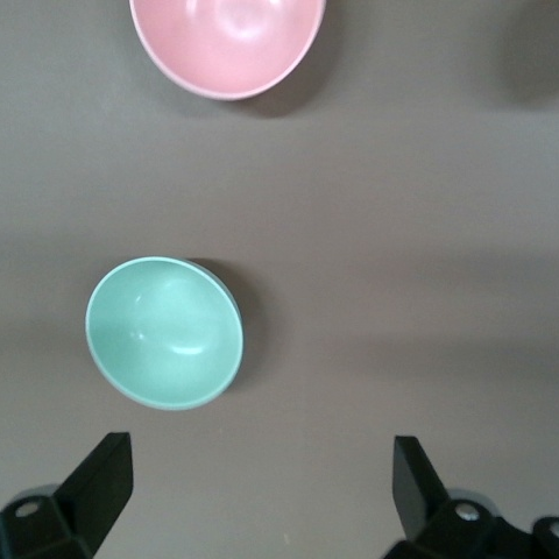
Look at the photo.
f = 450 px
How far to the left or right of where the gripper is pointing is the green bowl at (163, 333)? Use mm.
112 to the left

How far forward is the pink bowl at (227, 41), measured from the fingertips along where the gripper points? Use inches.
8.5

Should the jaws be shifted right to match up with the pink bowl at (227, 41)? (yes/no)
no

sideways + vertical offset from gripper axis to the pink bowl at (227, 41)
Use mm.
41 to the left / 225 up

